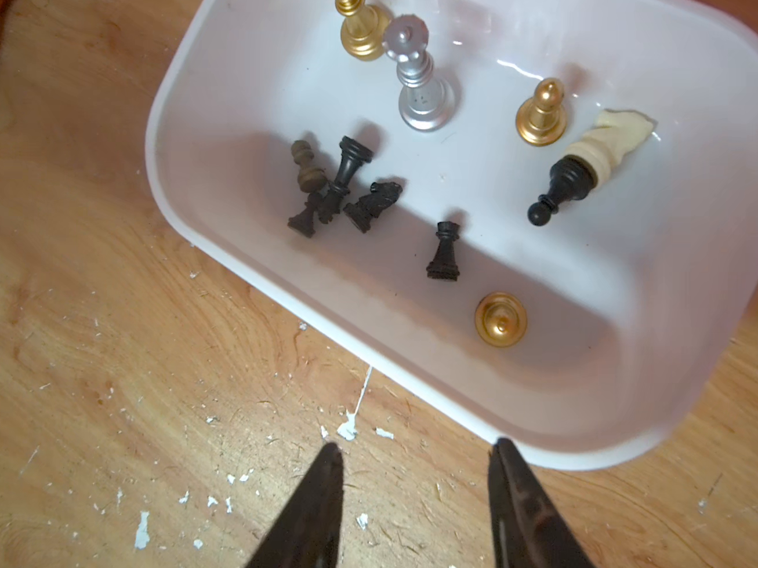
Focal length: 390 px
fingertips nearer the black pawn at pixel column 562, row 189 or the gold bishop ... black pawn
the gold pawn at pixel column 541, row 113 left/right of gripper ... right
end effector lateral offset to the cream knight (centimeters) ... 9.1 to the right
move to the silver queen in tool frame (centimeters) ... 0.1 to the left; 7.1 up; 12.7 forward
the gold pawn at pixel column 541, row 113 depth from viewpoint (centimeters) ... 18.6
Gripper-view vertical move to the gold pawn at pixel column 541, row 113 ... up
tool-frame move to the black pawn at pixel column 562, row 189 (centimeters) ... 6.7 to the right; 2.5 up; 11.6 forward
